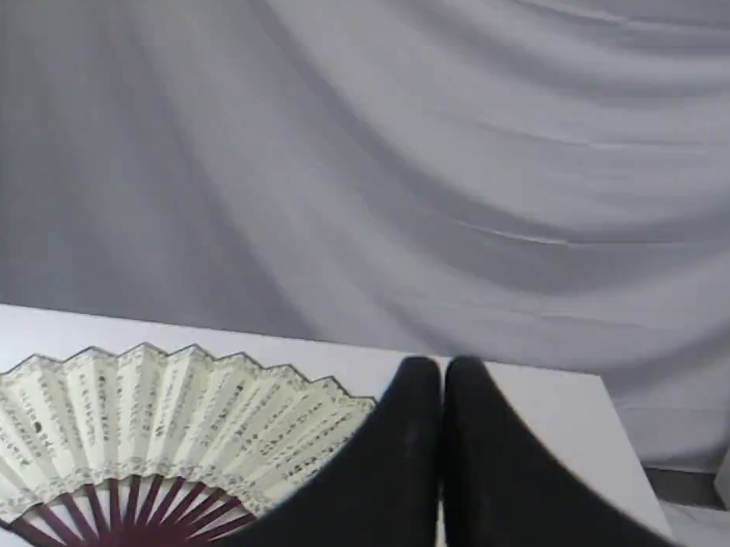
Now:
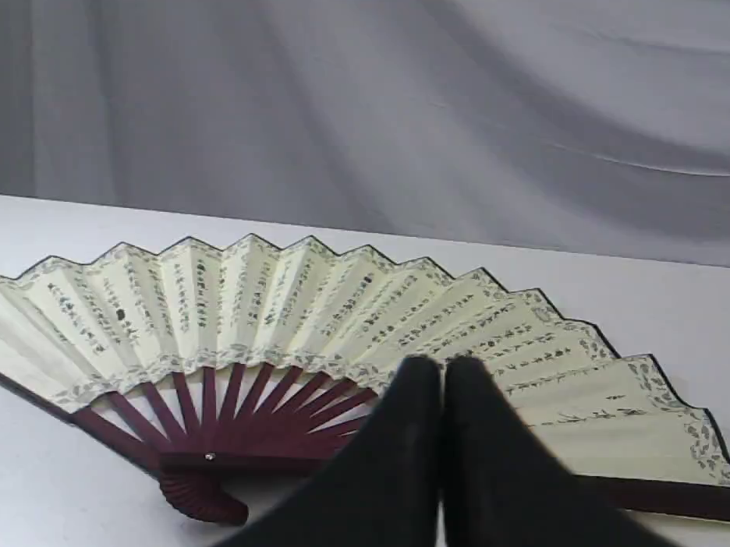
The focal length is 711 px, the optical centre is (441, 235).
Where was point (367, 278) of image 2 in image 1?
[239, 386]
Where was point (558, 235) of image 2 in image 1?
[420, 288]
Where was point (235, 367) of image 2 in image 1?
[133, 478]
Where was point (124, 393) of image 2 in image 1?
[48, 503]
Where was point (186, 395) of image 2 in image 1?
[96, 505]
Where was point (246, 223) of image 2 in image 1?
[139, 325]
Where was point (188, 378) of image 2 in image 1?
[97, 488]
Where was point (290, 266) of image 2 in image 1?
[176, 376]
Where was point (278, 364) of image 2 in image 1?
[167, 474]
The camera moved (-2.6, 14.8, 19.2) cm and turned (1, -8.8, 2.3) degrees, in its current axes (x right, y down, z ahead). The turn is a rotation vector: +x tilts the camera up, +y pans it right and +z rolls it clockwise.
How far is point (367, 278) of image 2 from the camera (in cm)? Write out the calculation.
Match in image 1: (239, 386)
Lens distortion: small
Without the rotation = (239, 386) rotated by (-1, 8.8, -2.3) degrees = (359, 400)
Shift in y = 400 - 278 = 122 px
Pixels from centre = 400 - 235 = 165 px
Depth = (focal length * move down - pixels from centre * move ahead) / shift = (711 * 14.8 - 165 * 19.2) / 122 = (10522.8 - 3168) / 122 = 7354.8 / 122 = 60.3 cm
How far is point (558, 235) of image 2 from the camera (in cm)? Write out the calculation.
Match in image 1: (420, 288)
Lens distortion: small
Without the rotation = (420, 288) rotated by (-1, 8.8, -2.3) degrees = (532, 300)
Shift in y = 300 - 235 = 65 px
Pixels from centre = 300 - 235 = 65 px
Depth = (focal length * move down - pixels from centre * move ahead) / shift = (711 * 14.8 - 65 * 19.2) / 65 = (10522.8 - 1248) / 65 = 9274.8 / 65 = 142.7 cm
